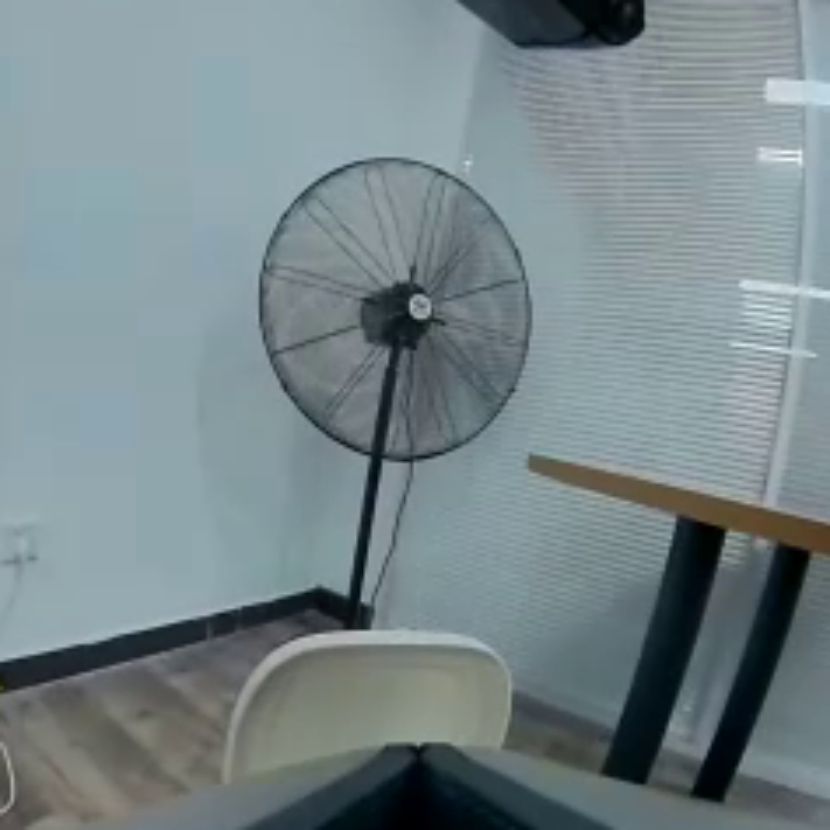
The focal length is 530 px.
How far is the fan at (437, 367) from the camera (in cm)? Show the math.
Physical size ≈ 62.2 cm
Edge pixels: (304, 410), (528, 339)
Size in pixels = √((528 − 304)² + (410 − 339)²) = 235 px
Depth = focal length × physical size ÷ size in pixels = 530 × 62.2 ÷ 235 = 140.3 cm
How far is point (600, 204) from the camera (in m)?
1.509
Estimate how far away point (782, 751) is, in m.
1.295
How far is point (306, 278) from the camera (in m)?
1.344
